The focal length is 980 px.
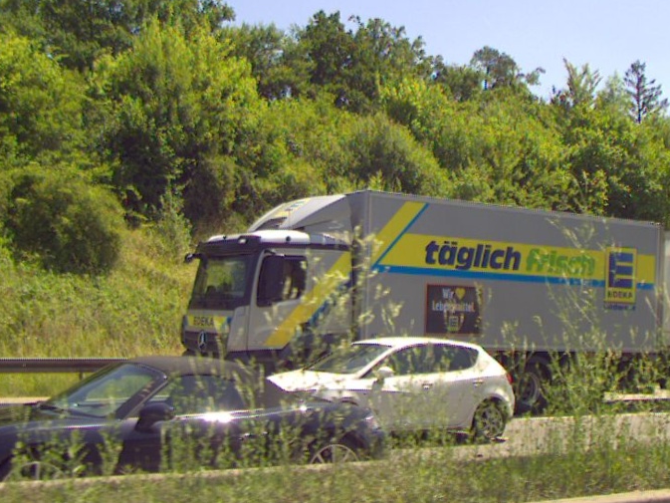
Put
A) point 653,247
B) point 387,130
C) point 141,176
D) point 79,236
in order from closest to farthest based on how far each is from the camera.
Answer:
point 653,247 → point 79,236 → point 141,176 → point 387,130

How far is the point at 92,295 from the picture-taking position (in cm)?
2618

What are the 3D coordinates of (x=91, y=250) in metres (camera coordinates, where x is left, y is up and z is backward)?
(7.04, 0.02, -27.94)

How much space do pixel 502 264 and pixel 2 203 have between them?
16.6 metres

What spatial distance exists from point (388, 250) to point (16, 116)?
18.4 metres

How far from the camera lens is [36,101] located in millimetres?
31630

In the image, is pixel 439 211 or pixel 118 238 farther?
pixel 118 238

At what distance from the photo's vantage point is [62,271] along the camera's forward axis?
88.3 feet

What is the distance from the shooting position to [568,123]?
155 ft

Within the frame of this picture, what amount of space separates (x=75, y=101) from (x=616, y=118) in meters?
26.7

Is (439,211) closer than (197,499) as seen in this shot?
No

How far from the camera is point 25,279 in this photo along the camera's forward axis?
2558 cm

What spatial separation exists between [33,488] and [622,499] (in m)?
2.41

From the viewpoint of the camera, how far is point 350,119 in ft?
132

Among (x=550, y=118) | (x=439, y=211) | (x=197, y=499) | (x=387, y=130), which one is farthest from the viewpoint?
(x=550, y=118)

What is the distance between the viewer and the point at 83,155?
2919 cm

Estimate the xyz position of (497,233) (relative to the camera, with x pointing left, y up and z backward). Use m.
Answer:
(-2.96, 0.29, -18.37)

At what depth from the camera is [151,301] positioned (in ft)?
88.7

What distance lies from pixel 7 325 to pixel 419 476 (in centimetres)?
2179

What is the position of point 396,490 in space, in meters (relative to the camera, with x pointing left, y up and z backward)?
(-0.23, -0.87, -3.69)

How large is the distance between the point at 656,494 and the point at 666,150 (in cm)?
4443

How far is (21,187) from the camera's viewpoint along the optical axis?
28653 mm

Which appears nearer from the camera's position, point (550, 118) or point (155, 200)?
point (155, 200)
